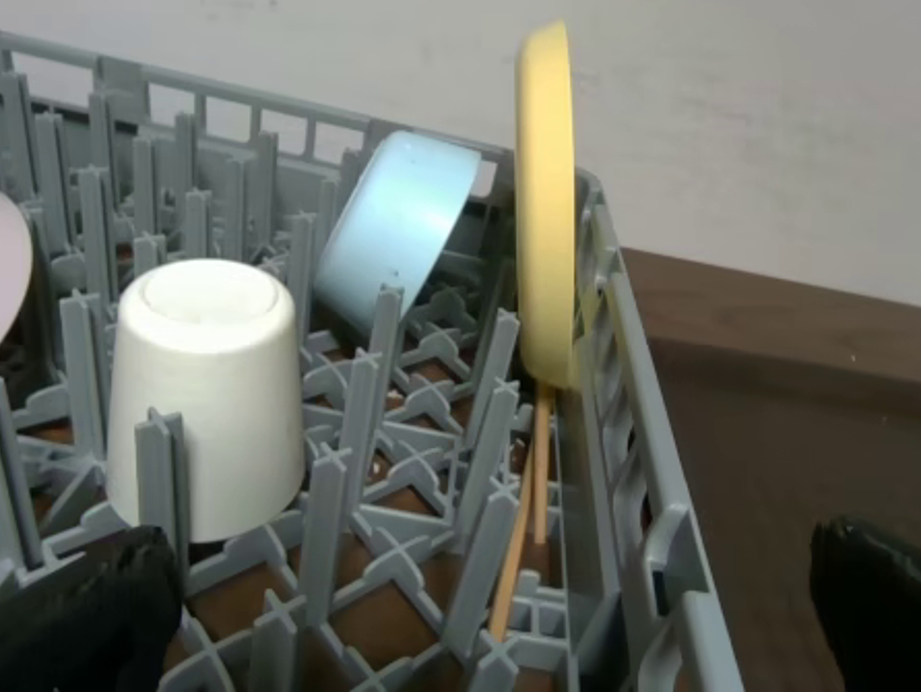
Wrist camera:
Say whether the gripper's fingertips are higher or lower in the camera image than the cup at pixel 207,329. lower
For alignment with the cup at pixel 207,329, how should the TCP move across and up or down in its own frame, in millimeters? left: 88, down: 24
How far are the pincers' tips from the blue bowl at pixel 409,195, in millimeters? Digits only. 239
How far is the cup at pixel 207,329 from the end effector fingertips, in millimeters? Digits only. 150
